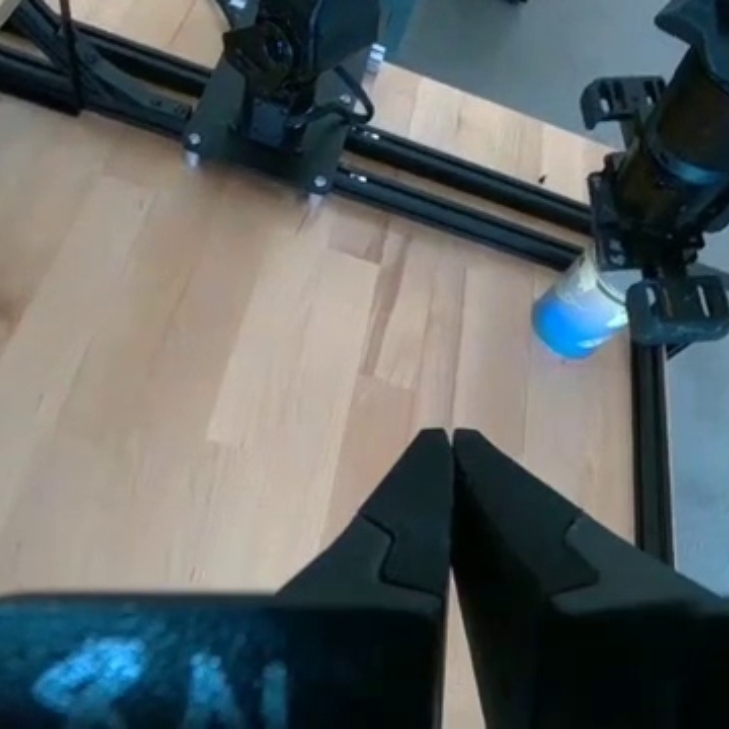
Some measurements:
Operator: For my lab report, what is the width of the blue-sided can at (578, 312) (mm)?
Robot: 61 mm
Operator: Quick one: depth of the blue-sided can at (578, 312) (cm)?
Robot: 52.0 cm
